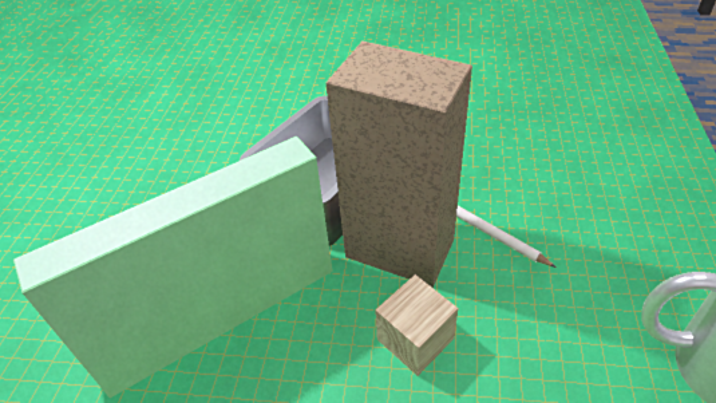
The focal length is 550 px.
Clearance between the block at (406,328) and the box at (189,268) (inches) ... 2.6
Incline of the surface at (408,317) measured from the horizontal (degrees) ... 0
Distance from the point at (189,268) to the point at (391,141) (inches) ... 5.7
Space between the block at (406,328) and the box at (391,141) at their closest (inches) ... 0.7
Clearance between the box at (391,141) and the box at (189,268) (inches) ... 0.6
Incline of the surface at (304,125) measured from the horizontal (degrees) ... 90
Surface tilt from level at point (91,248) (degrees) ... 0
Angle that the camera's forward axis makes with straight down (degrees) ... 43
